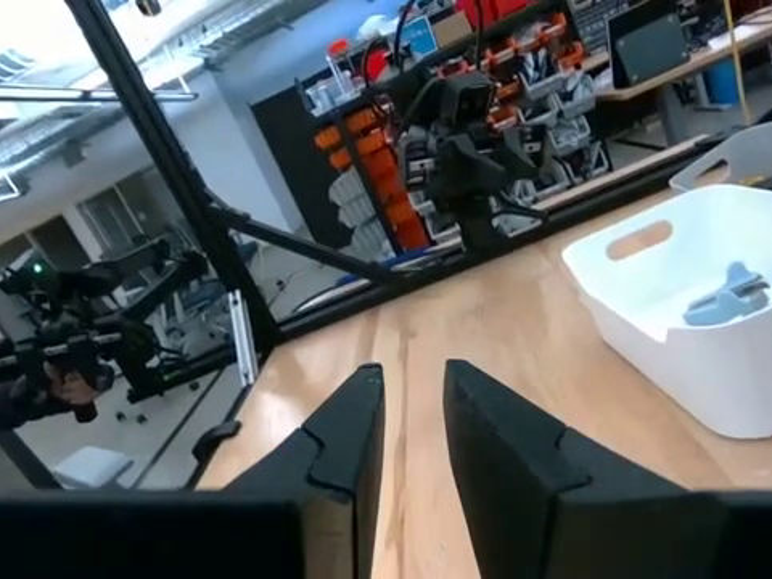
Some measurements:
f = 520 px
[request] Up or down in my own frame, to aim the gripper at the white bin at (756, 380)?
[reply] Down.
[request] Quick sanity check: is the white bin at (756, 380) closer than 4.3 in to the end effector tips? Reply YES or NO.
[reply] NO.
